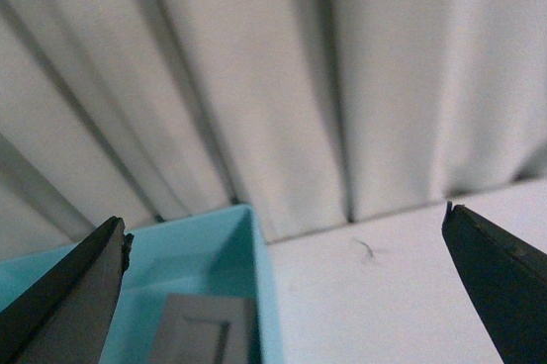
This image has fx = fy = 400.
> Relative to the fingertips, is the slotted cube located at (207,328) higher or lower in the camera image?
lower
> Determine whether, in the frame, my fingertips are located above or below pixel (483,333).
above
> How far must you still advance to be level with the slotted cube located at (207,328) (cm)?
about 12 centimeters
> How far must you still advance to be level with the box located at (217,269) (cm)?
about 23 centimeters
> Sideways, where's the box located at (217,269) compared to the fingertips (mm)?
left 30 millimeters
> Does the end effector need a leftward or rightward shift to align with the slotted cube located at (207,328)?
left
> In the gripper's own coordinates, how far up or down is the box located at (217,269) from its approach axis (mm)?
down 284 millimeters
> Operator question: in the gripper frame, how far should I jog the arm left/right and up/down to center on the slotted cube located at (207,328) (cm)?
left 3 centimeters, down 23 centimeters
